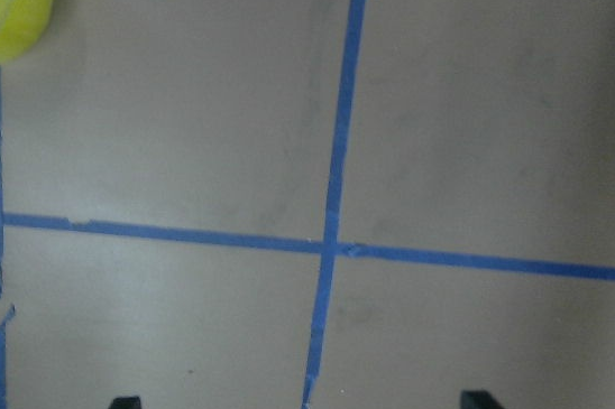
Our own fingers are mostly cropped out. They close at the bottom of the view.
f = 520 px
To grab the tape, do I steer left or right?
left
In the image seen by the wrist camera, must the arm shift upward or downward to aim at the tape?
up
